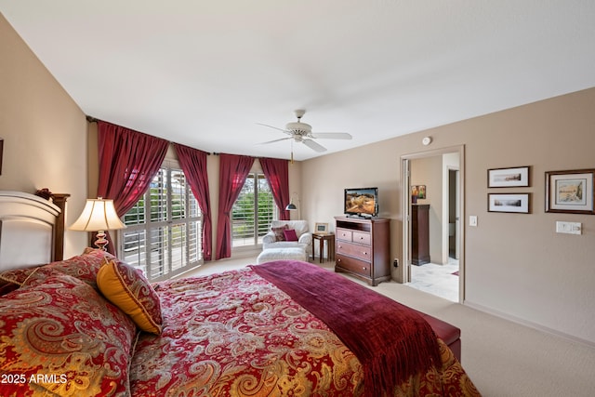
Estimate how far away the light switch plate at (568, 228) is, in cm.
243.4
